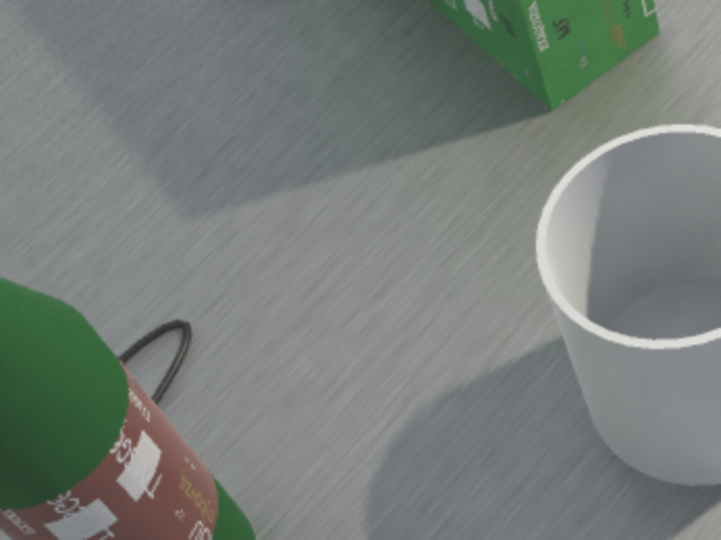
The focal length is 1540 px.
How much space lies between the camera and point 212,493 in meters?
0.535

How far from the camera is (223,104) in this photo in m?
0.701

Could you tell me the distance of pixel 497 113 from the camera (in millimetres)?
652

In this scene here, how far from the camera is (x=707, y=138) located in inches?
19.64

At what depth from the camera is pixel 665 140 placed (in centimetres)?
50.5

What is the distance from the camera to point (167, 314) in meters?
0.643
